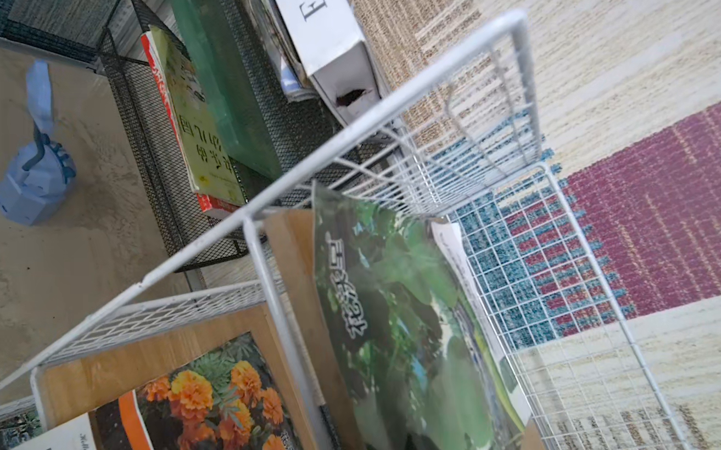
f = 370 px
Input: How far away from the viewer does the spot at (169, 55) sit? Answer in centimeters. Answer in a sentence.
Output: The spot at (169, 55) lies at roughly 41.1 centimetres from the camera.
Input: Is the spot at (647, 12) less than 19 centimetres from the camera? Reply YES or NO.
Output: NO
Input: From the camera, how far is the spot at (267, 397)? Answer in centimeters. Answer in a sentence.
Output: In camera coordinates, the spot at (267, 397) has a depth of 27.1 centimetres.
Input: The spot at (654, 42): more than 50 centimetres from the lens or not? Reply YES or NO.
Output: NO
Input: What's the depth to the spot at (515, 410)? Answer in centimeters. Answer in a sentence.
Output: The spot at (515, 410) lies at roughly 20.5 centimetres from the camera.
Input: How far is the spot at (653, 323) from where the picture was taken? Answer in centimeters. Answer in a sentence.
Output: Measured from the camera, the spot at (653, 323) is 35.9 centimetres away.
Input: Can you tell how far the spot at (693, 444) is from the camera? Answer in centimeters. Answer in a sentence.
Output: The spot at (693, 444) sits 35.2 centimetres from the camera.
